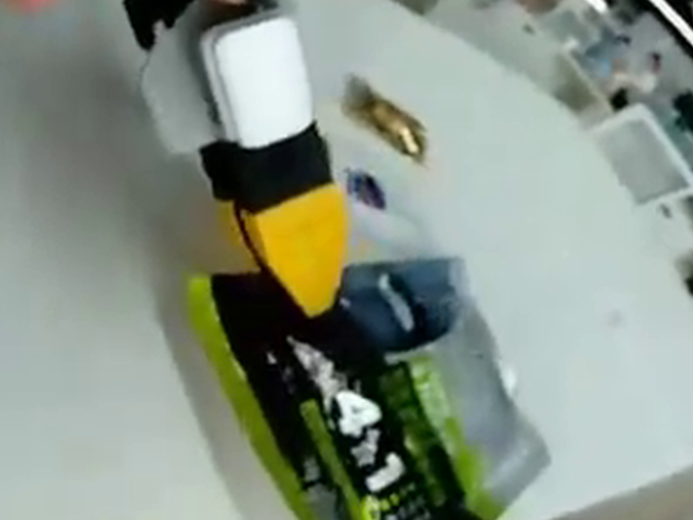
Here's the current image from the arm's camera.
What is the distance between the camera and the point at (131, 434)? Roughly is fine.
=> 12 centimetres or so.
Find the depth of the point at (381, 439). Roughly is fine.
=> About 15 centimetres.
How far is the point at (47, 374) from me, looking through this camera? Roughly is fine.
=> Depth: 11 centimetres.
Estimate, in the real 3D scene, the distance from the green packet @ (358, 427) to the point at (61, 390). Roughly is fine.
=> Around 9 centimetres.
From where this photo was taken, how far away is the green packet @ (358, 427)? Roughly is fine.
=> 15 centimetres or so.
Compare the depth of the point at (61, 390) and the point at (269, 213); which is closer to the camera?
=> The point at (61, 390) is closest.
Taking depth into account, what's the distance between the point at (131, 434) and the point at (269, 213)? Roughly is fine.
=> Around 7 centimetres.
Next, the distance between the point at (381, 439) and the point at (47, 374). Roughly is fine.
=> Straight line: 10 centimetres.
